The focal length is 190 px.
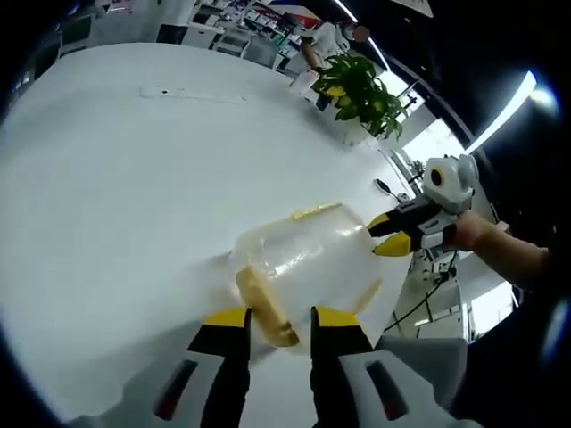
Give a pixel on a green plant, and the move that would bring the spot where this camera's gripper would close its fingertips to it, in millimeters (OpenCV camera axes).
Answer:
[361, 93], offset (261, -468, 352)

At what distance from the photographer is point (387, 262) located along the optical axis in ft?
1.30

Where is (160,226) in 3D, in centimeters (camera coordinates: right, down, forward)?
(-12.3, 0.6, 16.0)

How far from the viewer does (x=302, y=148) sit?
1.395 ft

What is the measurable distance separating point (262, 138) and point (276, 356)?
35.7 centimetres

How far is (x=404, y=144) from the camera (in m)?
4.34

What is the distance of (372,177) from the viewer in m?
0.67

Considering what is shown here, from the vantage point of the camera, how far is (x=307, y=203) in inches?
12.50

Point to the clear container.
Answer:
[307,263]

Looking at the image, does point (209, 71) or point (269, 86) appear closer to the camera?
point (209, 71)

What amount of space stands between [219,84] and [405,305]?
274.9cm

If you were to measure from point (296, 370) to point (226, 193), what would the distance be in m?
0.23

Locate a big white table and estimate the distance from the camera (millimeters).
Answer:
[134,177], 162 millimeters

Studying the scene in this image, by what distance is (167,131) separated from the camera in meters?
0.22

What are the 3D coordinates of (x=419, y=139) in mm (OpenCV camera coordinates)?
(3939, -2333, 4007)

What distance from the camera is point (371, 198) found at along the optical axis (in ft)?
1.74

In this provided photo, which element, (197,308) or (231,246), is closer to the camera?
(197,308)

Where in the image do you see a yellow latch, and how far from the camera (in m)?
(266,307), 0.113 m

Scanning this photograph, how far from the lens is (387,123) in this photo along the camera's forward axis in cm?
53.1

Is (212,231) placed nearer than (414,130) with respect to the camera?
Yes

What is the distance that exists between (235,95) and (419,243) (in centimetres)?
49.5
